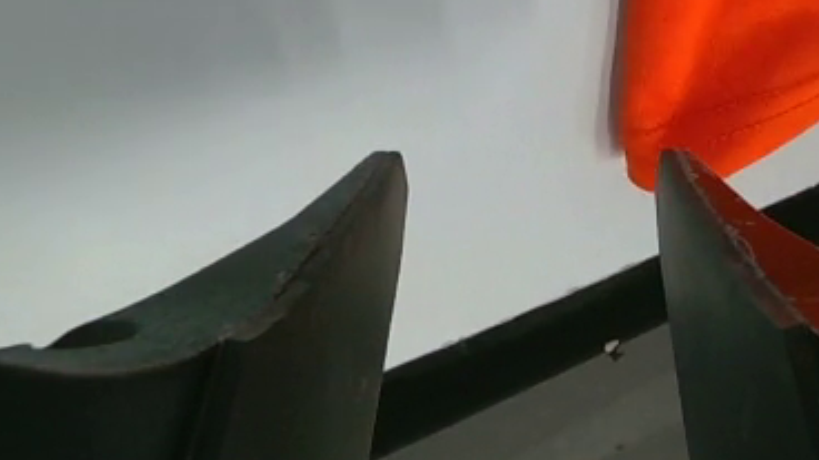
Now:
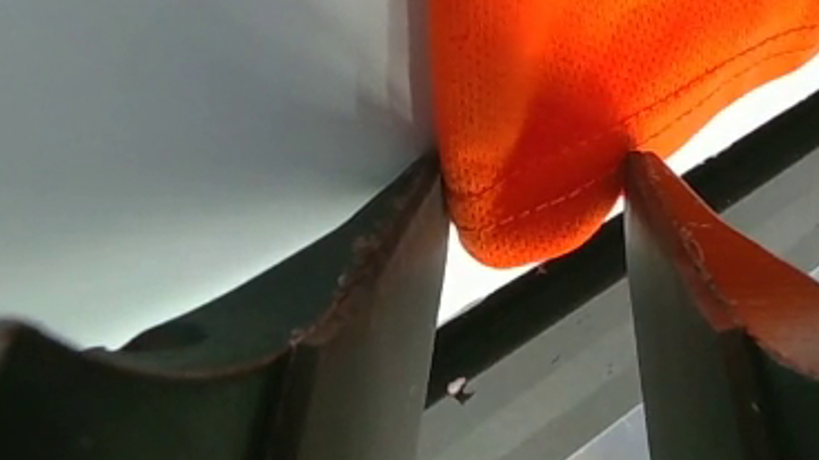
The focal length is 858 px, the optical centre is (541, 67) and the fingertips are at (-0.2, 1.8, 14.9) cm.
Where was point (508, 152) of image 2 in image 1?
[673, 104]
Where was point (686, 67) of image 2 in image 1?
[798, 69]
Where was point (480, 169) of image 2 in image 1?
[653, 113]
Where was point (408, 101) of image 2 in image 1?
[611, 64]
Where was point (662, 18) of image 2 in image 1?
[780, 31]
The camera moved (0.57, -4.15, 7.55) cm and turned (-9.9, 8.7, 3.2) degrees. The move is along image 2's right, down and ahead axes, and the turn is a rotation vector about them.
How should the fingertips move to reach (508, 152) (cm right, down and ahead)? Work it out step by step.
Same point in image 1: (673, 104)
Lens distortion: small
Without the rotation = (673, 104) rotated by (9.9, -8.7, -3.2) degrees = (540, -48)
Parallax in y = -48 - 152 = -200 px
Pixels from centre = -48 - 67 = -115 px
Depth = (focal length · move down - pixels from centre · move ahead) / parallax = (858 · (-4.15) - (-115) · 7.55) / (-200) = (-3560.7 - (-868.25)) / (-200) = -2692.45 / (-200) = 13.5 cm
Right of the camera = (x - centre x) · depth / focal length = (508 - 541) · 13.5 / 858 = -0.5 cm
Down from the camera = (y - centre y) · depth / focal length = (152 - 67) · 13.5 / 858 = 1.3 cm
Offset = (right, down, depth) - fingertips = (-0.5, 1.3, 13.5) - (-0.2, 1.8, 14.9) = (-0.3, -0.5, -1.4) cm
Is that point where the fingertips would close? maybe
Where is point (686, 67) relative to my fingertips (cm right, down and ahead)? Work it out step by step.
Same point in image 1: (798, 69)
Lens distortion: small
Without the rotation = (798, 69) rotated by (9.9, -8.7, -3.2) degrees = (659, -89)
Parallax in y = -89 - 67 = -156 px
Pixels from centre = -89 - 67 = -156 px
Depth = (focal length · move down - pixels from centre · move ahead) / parallax = (858 · (-4.15) - (-156) · 7.55) / (-156) = (-3560.7 - (-1177.8)) / (-156) = -2382.9 / (-156) = 15.3 cm
Right of the camera = (x - centre x) · depth / focal length = (686 - 541) · 15.3 / 858 = 2.6 cm
Down from the camera = (y - centre y) · depth / focal length = (67 - 67) · 15.3 / 858 = 0.0 cm
Offset = (right, down, depth) - fingertips = (2.6, 0.0, 15.3) - (-0.2, 1.8, 14.9) = (2.8, -1.8, 0.4) cm
Is that point where the fingertips would close? no
